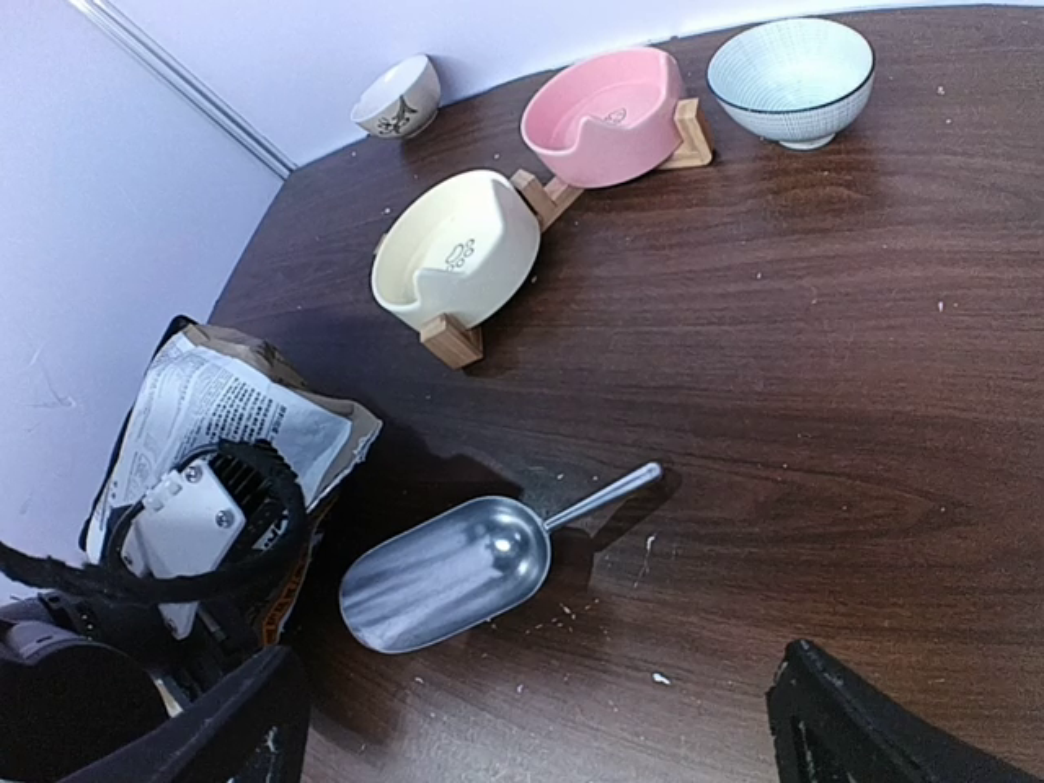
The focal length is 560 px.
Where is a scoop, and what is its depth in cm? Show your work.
Location: (465, 566)
Opposite edges: (480, 498), (529, 598)
Size in the image = sqrt((529 - 480)**2 + (598 - 498)**2) = 111 px
Real size ~ 5.6 cm
Depth = focal length * real size / size in the image = 560 * 5.6 / 111 = 28.3 cm
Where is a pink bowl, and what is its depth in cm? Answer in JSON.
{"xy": [599, 129], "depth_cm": 32.3}
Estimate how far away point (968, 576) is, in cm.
17.6
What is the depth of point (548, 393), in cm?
33.8
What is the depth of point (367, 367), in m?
0.445
